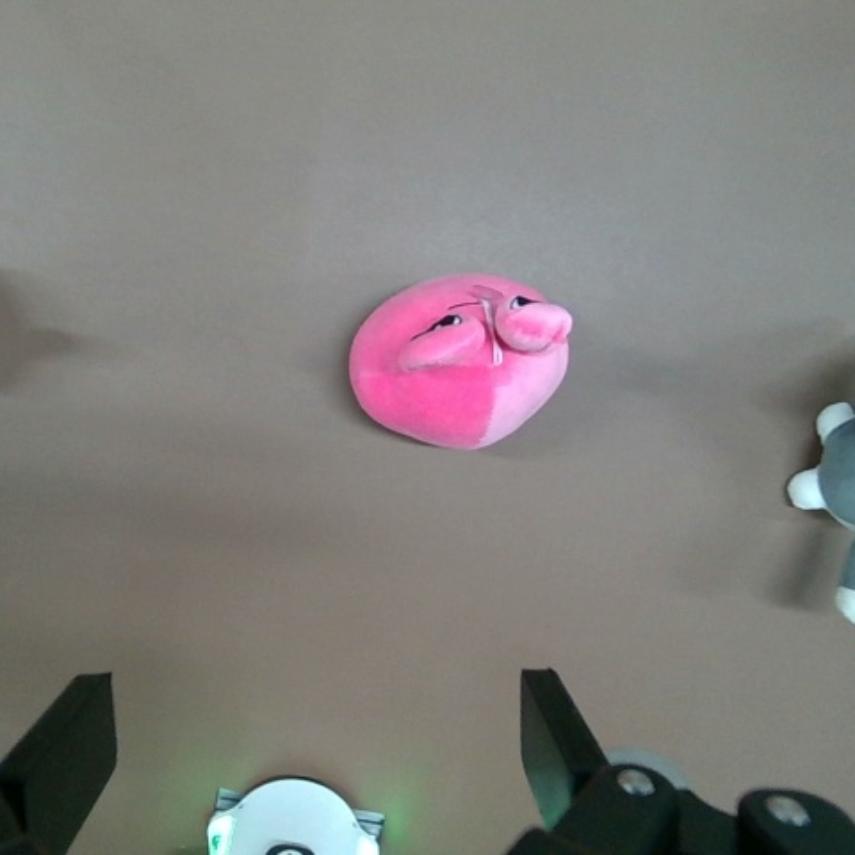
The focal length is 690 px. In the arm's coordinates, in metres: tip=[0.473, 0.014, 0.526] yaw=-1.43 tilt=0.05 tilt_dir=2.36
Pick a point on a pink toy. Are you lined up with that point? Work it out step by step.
Pink toy: pixel (460, 357)
Spot straight below the gripper: (368, 413)
Error right in the image: about 0.071 m
Error up in the image: about 0.063 m
Image right, in the arm's axes = (cos(yaw), sin(yaw)) = (cos(-1.43), sin(-1.43)) = (0.140, -0.990)
Image up, in the arm's axes = (-sin(yaw), cos(yaw)) = (0.990, 0.140)
Move = error right * image right + error up * image up = 0.071 * (0.140, -0.990) + 0.063 * (0.990, 0.140) = (0.072, -0.061) m
Goal = tip + move = (0.473, 0.014) + (0.072, -0.061) = (0.545, -0.047) m
Length of the move = sqrt(0.072^2 + (-0.061)^2) = 0.094 m
Lined up (within 0.02 m)? 0.094 >= 0.02, so no
